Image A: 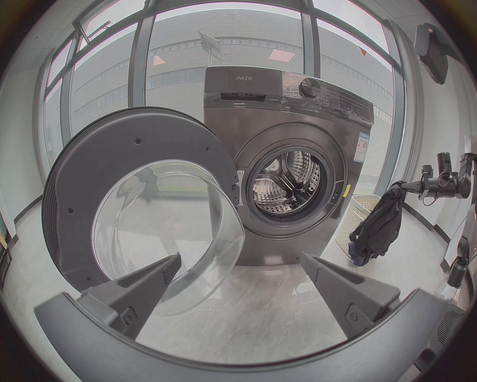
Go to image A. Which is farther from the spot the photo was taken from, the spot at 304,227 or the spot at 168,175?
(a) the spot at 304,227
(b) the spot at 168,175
(a)
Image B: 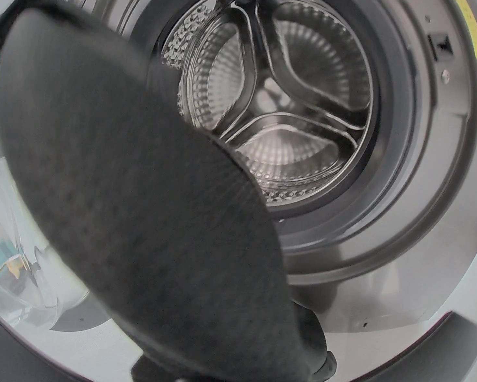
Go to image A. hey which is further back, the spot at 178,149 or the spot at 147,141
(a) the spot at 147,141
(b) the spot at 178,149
(b)
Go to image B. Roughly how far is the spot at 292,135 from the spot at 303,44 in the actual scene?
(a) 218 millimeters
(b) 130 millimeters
(a)
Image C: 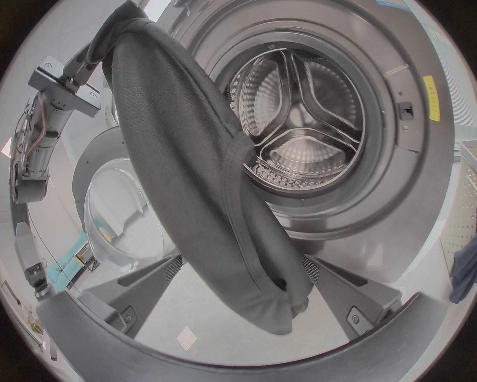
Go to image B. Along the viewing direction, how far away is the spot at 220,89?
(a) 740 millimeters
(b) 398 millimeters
(b)
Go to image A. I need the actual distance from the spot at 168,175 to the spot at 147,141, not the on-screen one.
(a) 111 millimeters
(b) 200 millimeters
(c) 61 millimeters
(c)
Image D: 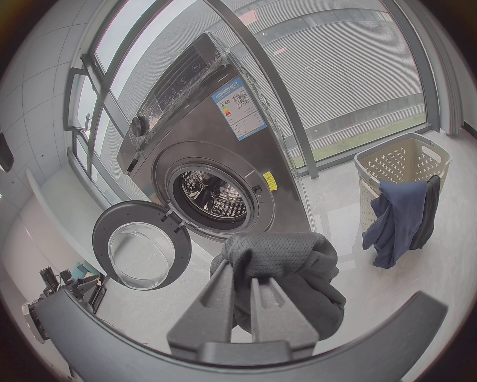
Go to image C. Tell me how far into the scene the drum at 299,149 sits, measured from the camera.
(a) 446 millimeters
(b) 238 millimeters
(a)
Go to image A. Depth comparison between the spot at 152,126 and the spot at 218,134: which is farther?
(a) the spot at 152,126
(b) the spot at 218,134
(b)
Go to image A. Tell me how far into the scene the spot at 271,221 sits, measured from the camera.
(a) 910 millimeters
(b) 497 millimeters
(b)
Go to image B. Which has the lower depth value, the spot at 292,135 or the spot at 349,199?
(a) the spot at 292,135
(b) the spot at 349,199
(b)
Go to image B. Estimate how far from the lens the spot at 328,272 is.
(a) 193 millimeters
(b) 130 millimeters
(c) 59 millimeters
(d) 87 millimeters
(a)
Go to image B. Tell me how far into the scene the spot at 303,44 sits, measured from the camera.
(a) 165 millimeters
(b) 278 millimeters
(b)
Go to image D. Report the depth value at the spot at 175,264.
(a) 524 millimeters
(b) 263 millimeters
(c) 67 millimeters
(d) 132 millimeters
(a)
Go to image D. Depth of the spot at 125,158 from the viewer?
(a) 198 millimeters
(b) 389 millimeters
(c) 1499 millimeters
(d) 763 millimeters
(b)
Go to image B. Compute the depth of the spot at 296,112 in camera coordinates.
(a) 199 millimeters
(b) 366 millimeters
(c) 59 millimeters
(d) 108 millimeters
(b)
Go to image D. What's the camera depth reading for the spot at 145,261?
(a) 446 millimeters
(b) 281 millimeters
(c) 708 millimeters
(a)
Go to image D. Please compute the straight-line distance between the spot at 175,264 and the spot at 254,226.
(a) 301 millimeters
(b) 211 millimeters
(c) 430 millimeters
(c)
